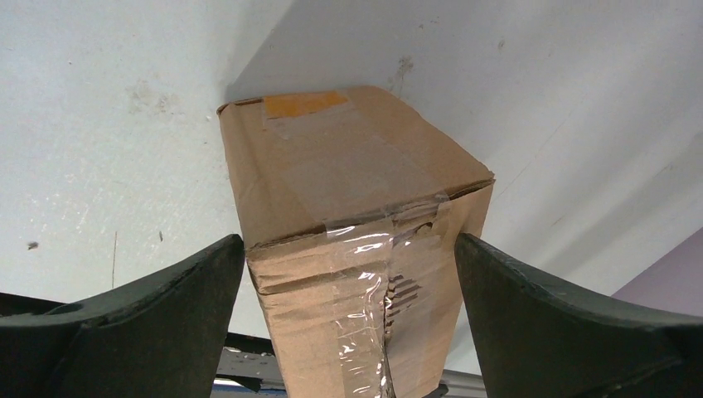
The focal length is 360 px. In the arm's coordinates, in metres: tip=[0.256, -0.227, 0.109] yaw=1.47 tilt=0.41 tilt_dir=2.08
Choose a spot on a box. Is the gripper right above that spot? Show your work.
Box: at (362, 191)
Going straight down, the gripper lands at: (348, 242)
Offset right in the picture ≈ 0.005 m
Offset up in the picture ≈ 0.026 m
Picture right, in the arm's axes = (cos(yaw), sin(yaw)) = (cos(1.47), sin(1.47)) = (0.101, 0.995)
Picture up, in the arm's axes = (-sin(yaw), cos(yaw)) = (-0.995, 0.101)
Move = offset right × picture right + offset up × picture up = 0.005 × (0.101, 0.995) + 0.026 × (-0.995, 0.101) = (-0.025, 0.008) m
Target = tip + move = (0.256, -0.227) + (-0.025, 0.008) = (0.231, -0.219) m
Length of the move = √((-0.025)² + 0.008²) = 0.026 m
Lined up (within 0.02 m)? 0.026 ≥ 0.02, so no
